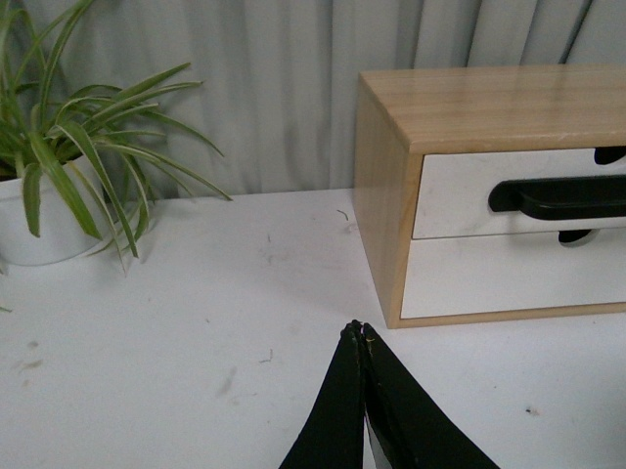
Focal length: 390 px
1. Determine whether the point at (471, 336) or the potted plant seen at (67, 157) is closer to the camera.
point at (471, 336)
2. Distance of the point at (111, 51) from the lens (inches)?
20.6
3. Of the point at (270, 240) and the point at (516, 271), which is a longer way from the camera?
point at (270, 240)
4. How far into the scene is the point at (321, 427), counting from the camera (inches)?
2.6
5. How far does the point at (395, 131) lie from the point of view of this shot (inches)?
13.1
6. What depth does the camera see the point at (3, 271) at (inches)?
20.0
